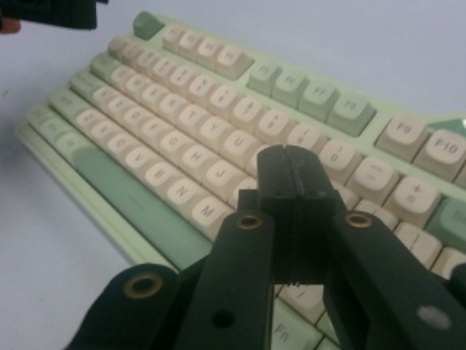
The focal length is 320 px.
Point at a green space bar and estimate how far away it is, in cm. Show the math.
Position in the image: (176, 239)
Edges: (128, 219), (152, 192)
Apparent size = √((152 - 128)² + (219 - 192)²) = 36 px
Actual size ≈ 1.8 cm
Distance from the camera = focal length × actual size / apparent size = 320 × 1.8 / 36 = 16.0 cm
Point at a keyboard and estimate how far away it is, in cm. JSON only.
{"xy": [147, 134], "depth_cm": 18.2}
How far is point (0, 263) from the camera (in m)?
0.188
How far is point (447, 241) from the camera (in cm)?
12.1
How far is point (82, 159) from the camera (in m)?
0.184
